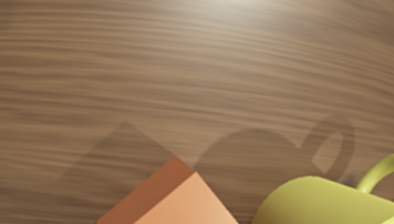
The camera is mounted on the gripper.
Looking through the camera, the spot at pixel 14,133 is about 15.7 centimeters away.
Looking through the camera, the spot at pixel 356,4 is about 20.2 centimeters away.
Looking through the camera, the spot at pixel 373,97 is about 20.3 centimeters away.
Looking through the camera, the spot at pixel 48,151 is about 16.1 centimeters away.
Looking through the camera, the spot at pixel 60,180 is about 16.2 centimeters away.
